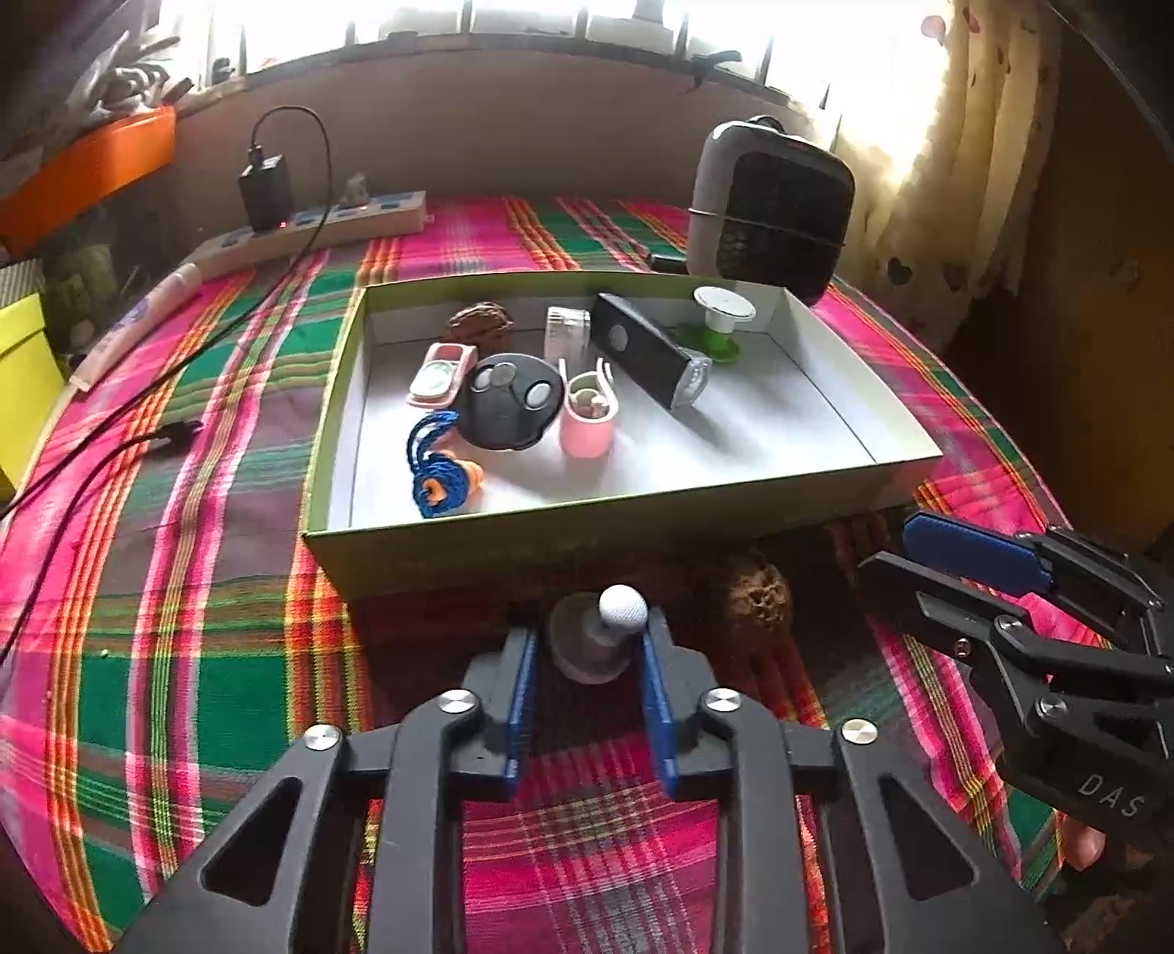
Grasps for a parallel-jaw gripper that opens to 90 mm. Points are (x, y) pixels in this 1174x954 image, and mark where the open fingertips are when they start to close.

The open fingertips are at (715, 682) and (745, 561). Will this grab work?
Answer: No

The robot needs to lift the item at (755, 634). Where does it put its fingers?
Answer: [[657, 612], [804, 619]]

